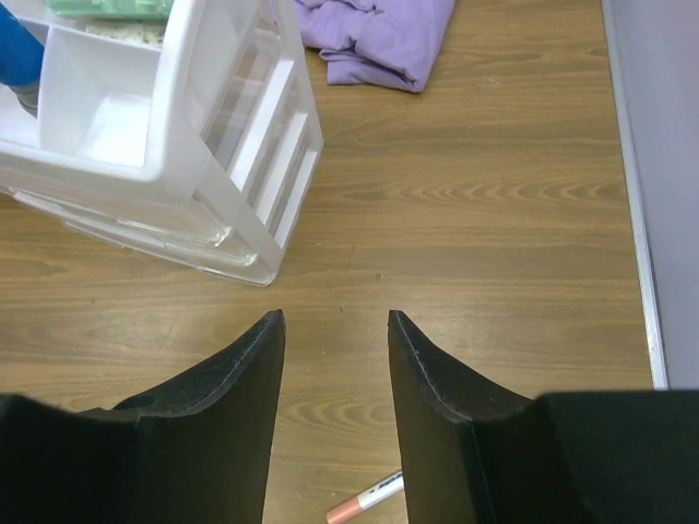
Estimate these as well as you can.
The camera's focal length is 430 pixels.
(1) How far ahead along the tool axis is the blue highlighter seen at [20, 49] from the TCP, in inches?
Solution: 4.7 inches
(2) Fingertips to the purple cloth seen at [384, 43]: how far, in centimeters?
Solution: 37.8 centimeters
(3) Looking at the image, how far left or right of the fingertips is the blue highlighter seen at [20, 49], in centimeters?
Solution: Left 14.5 centimeters
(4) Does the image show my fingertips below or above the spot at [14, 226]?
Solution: Below
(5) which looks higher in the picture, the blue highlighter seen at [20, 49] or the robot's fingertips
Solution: The blue highlighter seen at [20, 49]
